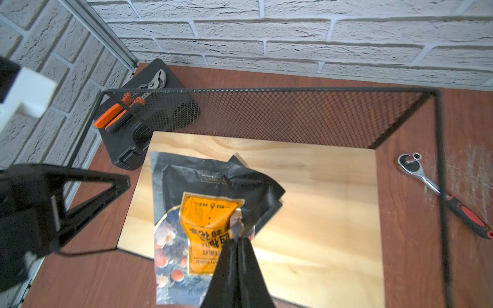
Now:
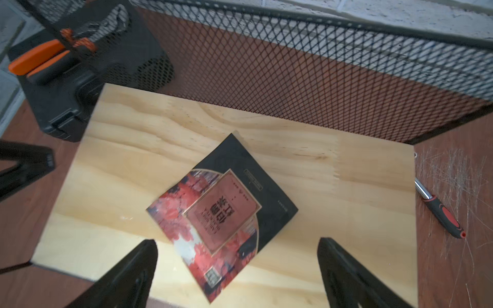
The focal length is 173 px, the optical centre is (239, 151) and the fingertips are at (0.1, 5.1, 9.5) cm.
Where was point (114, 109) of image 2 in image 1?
[160, 147]
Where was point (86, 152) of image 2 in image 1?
[144, 177]
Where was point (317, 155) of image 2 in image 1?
[296, 164]
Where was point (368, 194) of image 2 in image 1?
[337, 190]
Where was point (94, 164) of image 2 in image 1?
[149, 184]
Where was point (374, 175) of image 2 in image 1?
[341, 175]
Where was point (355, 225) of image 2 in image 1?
[328, 214]
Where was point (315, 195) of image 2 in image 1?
[294, 193]
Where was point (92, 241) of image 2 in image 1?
[151, 233]
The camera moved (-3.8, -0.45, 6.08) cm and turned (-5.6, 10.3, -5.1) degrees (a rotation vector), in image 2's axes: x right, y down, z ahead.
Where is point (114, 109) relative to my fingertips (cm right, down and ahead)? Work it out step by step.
Match in image 1: (160, 147)
Lens distortion: small, but non-square pixels can throw off triangulation
Depth by eye ≈ 16.0 cm
Right of the camera ≈ -11.5 cm
Down from the camera ≈ -3.6 cm
From the fingertips = (right, down, depth) - fingertips = (-11.5, -3.6, 16.0) - (0.1, 5.1, 9.5) = (-11.6, -8.7, 6.5) cm
Is that point where the fingertips would close? no
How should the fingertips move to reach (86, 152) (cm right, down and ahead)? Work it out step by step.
Match in image 1: (144, 177)
Lens distortion: small, but non-square pixels can throw off triangulation
Depth by eye ≈ 15.1 cm
Right of the camera = (x - centre x) · depth / focal length = (86 - 239) · 15.1 / 173 = -13.4 cm
Down from the camera = (y - centre y) · depth / focal length = (152 - 151) · 15.1 / 173 = 0.1 cm
From the fingertips = (right, down, depth) - fingertips = (-13.4, 0.1, 15.1) - (0.1, 5.1, 9.5) = (-13.5, -5.0, 5.6) cm
Is that point where the fingertips would close? no
